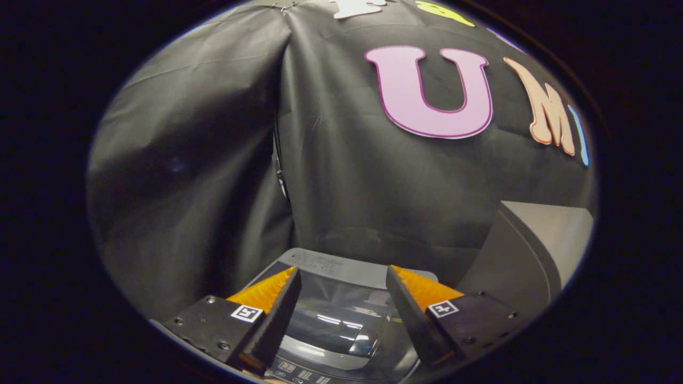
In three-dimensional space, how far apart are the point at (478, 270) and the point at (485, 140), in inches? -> Approximately 9.7 inches.
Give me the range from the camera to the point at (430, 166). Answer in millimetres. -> Approximately 205 millimetres.
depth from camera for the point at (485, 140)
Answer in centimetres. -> Approximately 15.6 centimetres.
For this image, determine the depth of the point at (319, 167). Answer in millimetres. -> Approximately 269 millimetres.
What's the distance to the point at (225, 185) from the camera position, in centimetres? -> Approximately 27.5 centimetres.
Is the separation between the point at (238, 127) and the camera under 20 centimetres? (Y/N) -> N.
